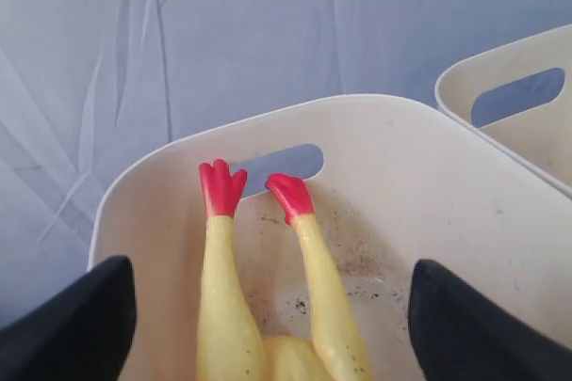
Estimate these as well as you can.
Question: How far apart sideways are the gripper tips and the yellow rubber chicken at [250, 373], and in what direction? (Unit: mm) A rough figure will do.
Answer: left by 10 millimeters

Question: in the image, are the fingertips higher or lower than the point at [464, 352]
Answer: higher

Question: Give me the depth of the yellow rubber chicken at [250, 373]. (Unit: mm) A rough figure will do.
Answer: 201 millimeters

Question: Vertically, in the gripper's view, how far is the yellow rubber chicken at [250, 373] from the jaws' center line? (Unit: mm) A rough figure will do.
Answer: down by 82 millimeters

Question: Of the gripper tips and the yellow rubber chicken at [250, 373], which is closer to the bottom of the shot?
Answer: the yellow rubber chicken at [250, 373]

